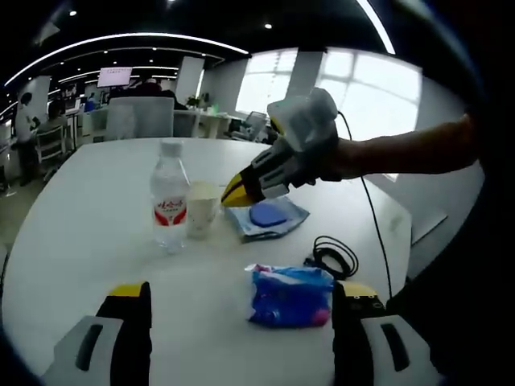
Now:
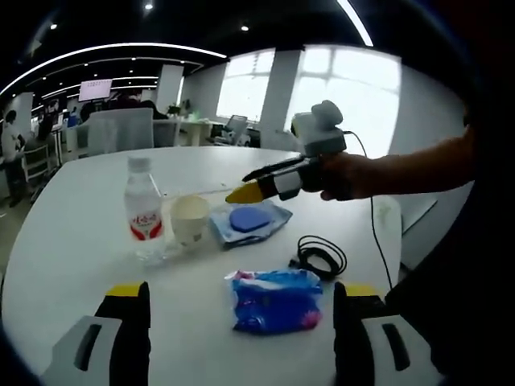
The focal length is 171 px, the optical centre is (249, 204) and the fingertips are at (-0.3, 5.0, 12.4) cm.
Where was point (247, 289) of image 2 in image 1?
[267, 281]
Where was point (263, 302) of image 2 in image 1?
[279, 296]
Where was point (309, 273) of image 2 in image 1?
[323, 272]
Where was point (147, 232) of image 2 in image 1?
[171, 218]
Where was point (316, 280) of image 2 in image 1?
[330, 279]
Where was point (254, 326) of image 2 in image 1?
[269, 318]
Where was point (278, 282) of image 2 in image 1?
[295, 278]
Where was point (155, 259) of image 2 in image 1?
[175, 246]
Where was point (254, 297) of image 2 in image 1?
[269, 291]
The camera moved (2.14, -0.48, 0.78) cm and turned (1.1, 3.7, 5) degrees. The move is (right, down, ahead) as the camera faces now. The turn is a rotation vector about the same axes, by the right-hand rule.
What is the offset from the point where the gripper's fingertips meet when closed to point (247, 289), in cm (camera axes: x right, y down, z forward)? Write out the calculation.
Same point in image 1: (267, 281)
Lens distortion: too large to triangulate
Depth by eye ≈ 21.0 cm
Right of the camera ≈ -0.3 cm
Down from the camera ≈ 11.3 cm
Offset = (right, down, depth) - fingertips = (-0.3, 11.3, 21.0) - (-0.3, 5.0, 12.4) = (0.0, 6.3, 8.6) cm
Between the fingers? no
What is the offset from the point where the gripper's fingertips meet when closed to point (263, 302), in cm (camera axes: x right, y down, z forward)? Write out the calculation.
Same point in image 1: (279, 296)
Lens distortion: too large to triangulate
Depth by eye ≈ 20.2 cm
Right of the camera ≈ 1.9 cm
Down from the camera ≈ 13.1 cm
Offset = (right, down, depth) - fingertips = (1.9, 13.1, 20.2) - (-0.3, 5.0, 12.4) = (2.2, 8.1, 7.8) cm
Between the fingers? no
